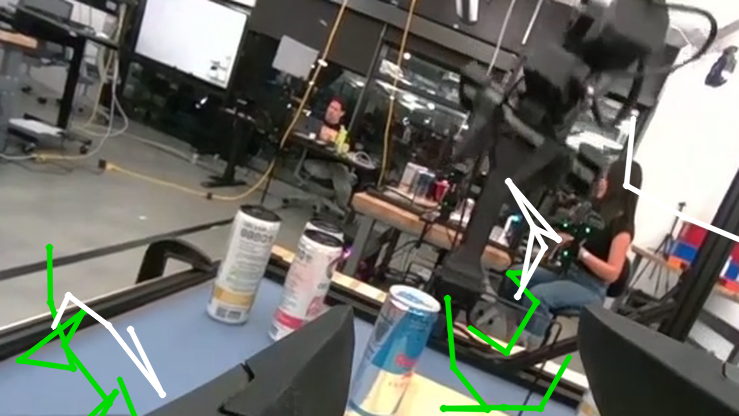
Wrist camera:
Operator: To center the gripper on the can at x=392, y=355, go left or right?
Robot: left
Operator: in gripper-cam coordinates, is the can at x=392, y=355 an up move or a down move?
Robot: down
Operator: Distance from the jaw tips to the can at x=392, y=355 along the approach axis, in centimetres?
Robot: 26.3
